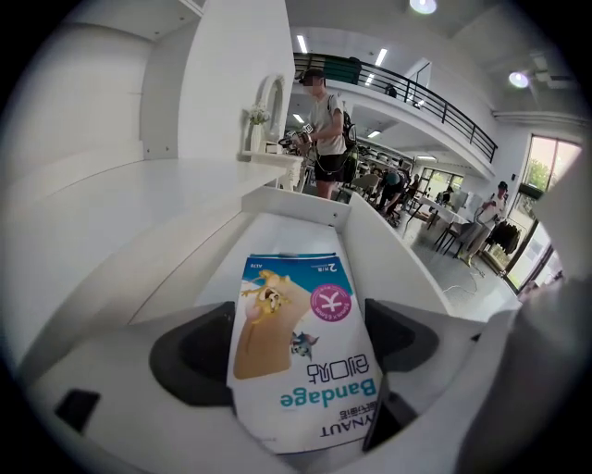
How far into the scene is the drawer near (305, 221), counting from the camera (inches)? 14.0 in
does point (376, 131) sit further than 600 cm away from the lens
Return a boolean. false
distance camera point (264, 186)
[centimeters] 34.2 cm
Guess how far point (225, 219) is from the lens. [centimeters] 30.2 cm
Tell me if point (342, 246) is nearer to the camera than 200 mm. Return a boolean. false
